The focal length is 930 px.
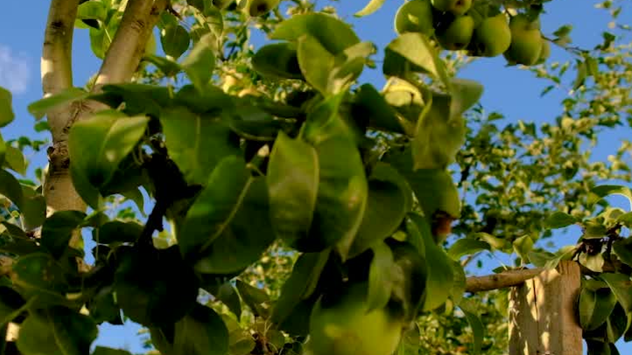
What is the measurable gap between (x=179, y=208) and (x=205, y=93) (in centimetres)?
13

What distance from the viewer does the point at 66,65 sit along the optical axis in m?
1.44

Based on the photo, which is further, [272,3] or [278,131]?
[272,3]

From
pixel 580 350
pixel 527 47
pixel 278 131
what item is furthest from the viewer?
pixel 527 47

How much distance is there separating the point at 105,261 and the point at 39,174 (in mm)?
1889

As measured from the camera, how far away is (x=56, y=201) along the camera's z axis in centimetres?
128

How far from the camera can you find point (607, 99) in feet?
11.9

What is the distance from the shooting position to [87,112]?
4.17ft

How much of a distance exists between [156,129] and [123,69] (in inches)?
27.0

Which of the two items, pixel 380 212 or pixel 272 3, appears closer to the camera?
pixel 380 212

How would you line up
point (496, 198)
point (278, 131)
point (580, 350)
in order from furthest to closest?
point (496, 198), point (580, 350), point (278, 131)

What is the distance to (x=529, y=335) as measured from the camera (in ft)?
4.82

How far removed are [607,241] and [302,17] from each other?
0.84 m

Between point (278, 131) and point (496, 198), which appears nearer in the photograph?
point (278, 131)

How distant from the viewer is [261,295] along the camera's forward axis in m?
1.09

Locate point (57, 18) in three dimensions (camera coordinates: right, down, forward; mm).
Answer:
(-401, -246, 1445)

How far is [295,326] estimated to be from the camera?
859 millimetres

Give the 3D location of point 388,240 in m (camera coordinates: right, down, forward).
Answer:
(0.06, 0.05, 0.76)

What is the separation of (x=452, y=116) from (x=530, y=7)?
1.13 meters

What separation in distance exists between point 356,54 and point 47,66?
2.84 ft

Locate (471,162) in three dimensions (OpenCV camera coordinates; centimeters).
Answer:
(60, -6, 370)

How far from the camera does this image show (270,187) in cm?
61

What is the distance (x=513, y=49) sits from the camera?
1.72m
